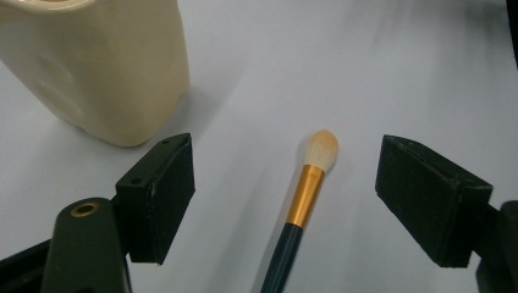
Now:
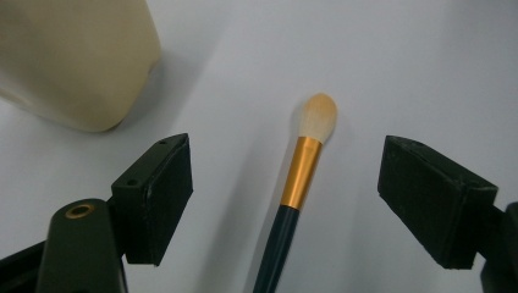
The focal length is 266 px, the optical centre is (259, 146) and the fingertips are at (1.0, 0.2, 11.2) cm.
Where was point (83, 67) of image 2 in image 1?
[134, 87]
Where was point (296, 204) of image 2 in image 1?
[300, 222]
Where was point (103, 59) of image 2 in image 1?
[148, 83]
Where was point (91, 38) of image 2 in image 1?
[144, 65]
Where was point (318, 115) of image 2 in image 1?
[321, 147]
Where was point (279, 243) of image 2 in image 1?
[283, 257]
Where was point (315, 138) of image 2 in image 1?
[319, 167]
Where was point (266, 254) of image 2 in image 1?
[272, 267]
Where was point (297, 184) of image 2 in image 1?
[302, 206]
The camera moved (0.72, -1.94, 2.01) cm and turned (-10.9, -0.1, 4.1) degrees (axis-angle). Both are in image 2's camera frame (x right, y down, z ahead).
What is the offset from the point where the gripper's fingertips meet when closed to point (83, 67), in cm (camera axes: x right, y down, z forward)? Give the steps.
Match in image 1: (134, 87)
Lens distortion: small
Without the rotation = (134, 87) rotated by (10.9, 0.1, -4.1) degrees = (121, 41)
Shift in x = 121 − 83 = 38 px
Pixels from centre = 121 − 259 = -138 px
Depth = (focal length × move right − pixels from centre × move ahead) ÷ shift = (266 × 0.72 − (-138) × 2.01) ÷ 38 = (191.52 − (-277.38)) ÷ 38 = 468.9 ÷ 38 = 12.3 cm
Right of the camera = (x − centre x) × depth ÷ focal length = (83 − 259) × 12.3 ÷ 266 = -8.1 cm
Down from the camera = (y − centre y) × depth ÷ focal length = (67 − 146) × 12.3 ÷ 266 = -3.7 cm
Offset = (right, down, depth) − fingertips = (-8.1, -3.7, 12.3) − (1.0, 0.2, 11.2) = (-9.1, -3.9, 1.1) cm
Would closing now pinch that exact spot? no
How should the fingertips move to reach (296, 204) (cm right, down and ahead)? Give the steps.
Match in image 1: (300, 222)
Lens distortion: small
Without the rotation = (300, 222) rotated by (10.9, 0.1, -4.1) degrees = (302, 167)
Shift in y = 167 − 204 = -37 px
Pixels from centre = 167 − 146 = 21 px
Depth = (focal length × move down − pixels from centre × move ahead) ÷ shift = (266 × (-1.94) − 21 × 2.01) ÷ (-37) = (-516.04 − 42.21) ÷ (-37) = -558.25 ÷ (-37) = 15.1 cm
Right of the camera = (x − centre x) × depth ÷ focal length = (296 − 259) × 15.1 ÷ 266 = 2.1 cm
Down from the camera = (y − centre y) × depth ÷ focal length = (204 − 146) × 15.1 ÷ 266 = 3.3 cm
Offset = (right, down, depth) − fingertips = (2.1, 3.3, 15.1) − (1.0, 0.2, 11.2) = (1.1, 3.1, 3.9) cm
Would closing now pinch that exact spot? no
